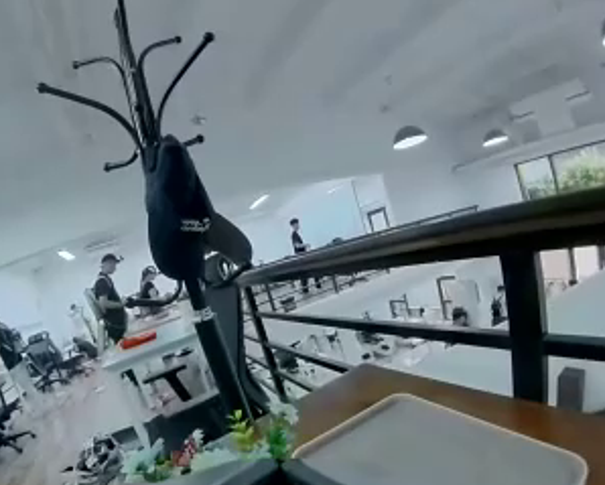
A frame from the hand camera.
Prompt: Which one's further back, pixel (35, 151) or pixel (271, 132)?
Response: It would be pixel (271, 132).

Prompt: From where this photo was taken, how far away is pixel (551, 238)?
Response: It's about 0.39 m away.

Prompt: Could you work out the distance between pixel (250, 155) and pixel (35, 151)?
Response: About 2.80 m, straight-line.

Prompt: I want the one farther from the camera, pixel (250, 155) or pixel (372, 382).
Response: Pixel (250, 155) lies farther out.

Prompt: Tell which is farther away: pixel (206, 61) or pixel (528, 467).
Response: My answer is pixel (206, 61).

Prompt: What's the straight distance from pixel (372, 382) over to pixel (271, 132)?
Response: Somewhere around 4.25 m.

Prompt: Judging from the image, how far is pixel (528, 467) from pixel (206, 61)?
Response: Best guess: 4.08 m.

